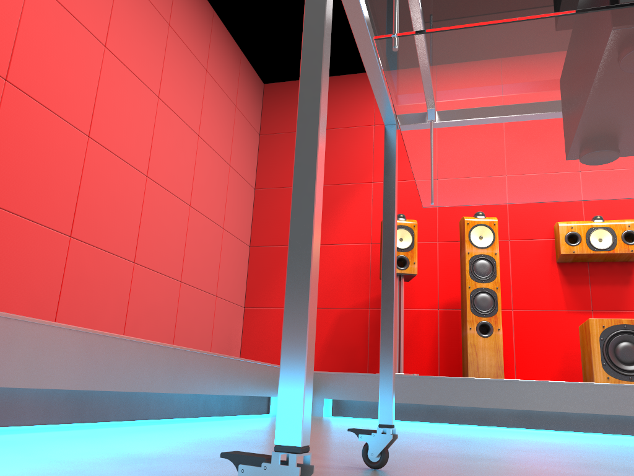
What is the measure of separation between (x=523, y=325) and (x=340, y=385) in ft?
4.63

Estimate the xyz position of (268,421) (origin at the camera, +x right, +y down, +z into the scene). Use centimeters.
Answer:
(-21, 78, 232)

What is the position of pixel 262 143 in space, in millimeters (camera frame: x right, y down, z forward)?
(-465, -811, 4713)

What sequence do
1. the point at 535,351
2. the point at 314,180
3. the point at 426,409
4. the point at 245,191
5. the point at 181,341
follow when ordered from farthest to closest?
the point at 245,191, the point at 535,351, the point at 181,341, the point at 426,409, the point at 314,180

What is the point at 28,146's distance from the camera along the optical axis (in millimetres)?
2276

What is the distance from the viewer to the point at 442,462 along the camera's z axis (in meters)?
1.13

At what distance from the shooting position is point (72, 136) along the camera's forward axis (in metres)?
2.53

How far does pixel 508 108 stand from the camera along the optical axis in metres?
0.69

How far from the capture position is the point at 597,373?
9.81 ft

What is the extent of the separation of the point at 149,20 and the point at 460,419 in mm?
2898

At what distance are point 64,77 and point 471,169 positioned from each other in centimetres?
222

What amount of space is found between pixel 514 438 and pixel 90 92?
2.42 metres

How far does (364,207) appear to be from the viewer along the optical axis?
4293 millimetres

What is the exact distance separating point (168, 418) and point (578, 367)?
2698 millimetres

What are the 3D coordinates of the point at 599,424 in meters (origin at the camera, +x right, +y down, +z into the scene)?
(1.51, 1.00, 2.94)

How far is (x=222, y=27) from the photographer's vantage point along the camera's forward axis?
4095 millimetres

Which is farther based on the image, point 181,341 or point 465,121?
point 181,341

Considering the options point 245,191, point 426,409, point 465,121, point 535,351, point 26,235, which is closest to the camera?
point 465,121

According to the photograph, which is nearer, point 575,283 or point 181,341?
point 181,341

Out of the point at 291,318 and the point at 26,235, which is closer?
the point at 291,318

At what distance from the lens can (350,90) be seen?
462 cm

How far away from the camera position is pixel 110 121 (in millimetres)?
2793

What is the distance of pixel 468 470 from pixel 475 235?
259 cm
